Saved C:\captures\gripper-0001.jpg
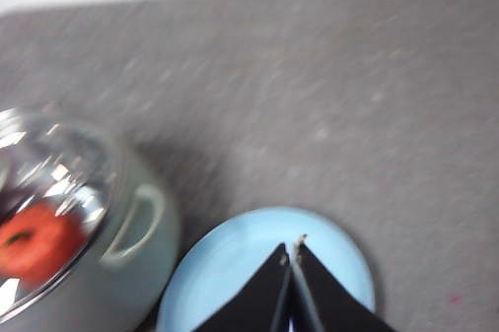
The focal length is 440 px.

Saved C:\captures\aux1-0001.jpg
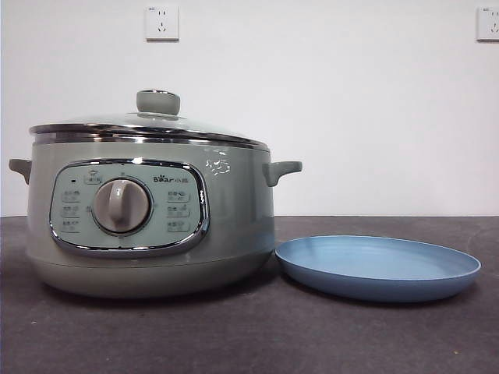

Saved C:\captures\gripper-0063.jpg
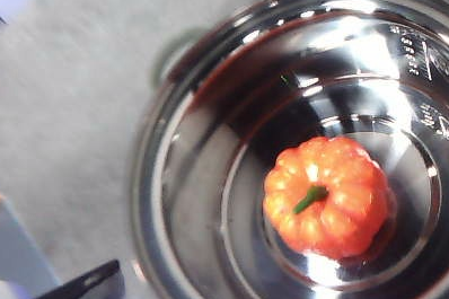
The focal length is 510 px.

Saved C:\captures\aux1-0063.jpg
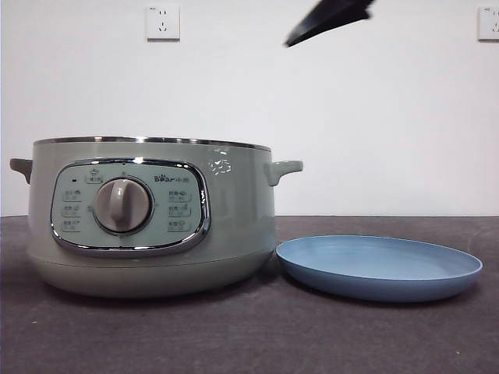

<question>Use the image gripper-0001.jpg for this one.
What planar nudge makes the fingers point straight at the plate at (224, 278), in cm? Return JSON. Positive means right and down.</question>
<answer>{"right_cm": -6.8, "down_cm": 19.6}</answer>
